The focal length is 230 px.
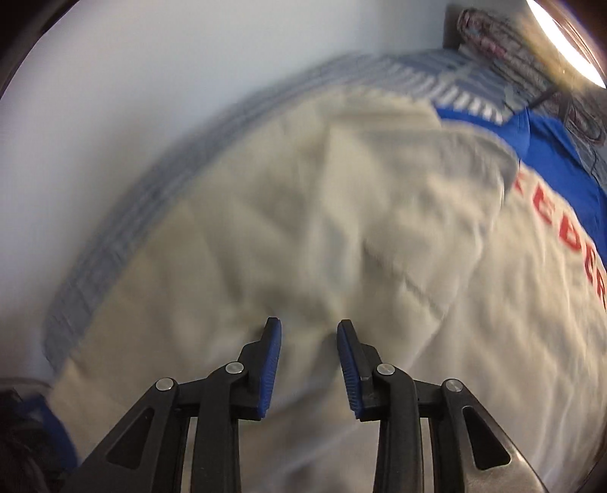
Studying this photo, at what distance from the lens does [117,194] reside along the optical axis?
0.665ft

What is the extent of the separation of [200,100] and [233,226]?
0.238m

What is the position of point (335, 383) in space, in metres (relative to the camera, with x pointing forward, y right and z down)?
(0.108, 0.015, 0.064)

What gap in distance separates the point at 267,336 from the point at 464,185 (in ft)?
0.606

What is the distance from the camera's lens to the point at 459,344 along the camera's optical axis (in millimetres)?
108

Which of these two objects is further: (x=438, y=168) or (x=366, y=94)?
(x=366, y=94)

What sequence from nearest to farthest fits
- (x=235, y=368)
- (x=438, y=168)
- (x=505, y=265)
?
1. (x=235, y=368)
2. (x=505, y=265)
3. (x=438, y=168)

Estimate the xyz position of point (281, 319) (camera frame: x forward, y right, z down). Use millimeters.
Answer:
(126, -14, 33)

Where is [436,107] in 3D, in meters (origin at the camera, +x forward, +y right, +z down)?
(0.205, 0.158, -0.186)

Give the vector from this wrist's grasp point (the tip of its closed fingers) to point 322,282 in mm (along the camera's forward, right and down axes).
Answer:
(1, 8, -24)

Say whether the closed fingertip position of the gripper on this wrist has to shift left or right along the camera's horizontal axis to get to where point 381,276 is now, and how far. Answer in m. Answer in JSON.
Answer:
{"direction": "right", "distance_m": 0.041}

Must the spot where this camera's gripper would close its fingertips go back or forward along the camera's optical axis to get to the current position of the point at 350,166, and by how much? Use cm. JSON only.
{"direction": "forward", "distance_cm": 3.7}

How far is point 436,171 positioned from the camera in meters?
0.159

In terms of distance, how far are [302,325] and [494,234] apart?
15.5cm

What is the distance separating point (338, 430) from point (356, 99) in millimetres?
289

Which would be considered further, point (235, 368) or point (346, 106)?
point (346, 106)

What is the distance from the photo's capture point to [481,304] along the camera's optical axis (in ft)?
0.377

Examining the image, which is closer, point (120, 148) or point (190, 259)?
point (190, 259)

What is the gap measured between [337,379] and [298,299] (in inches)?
1.94

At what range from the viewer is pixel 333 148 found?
0.578 feet

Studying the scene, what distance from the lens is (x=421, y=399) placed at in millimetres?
62

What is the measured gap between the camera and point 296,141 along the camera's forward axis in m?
0.185

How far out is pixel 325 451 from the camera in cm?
9.3

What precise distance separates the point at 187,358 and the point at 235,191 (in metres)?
0.126

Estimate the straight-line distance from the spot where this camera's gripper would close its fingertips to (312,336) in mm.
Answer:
11

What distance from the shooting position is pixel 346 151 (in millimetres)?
174

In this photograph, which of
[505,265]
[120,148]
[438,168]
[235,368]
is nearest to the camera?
[235,368]
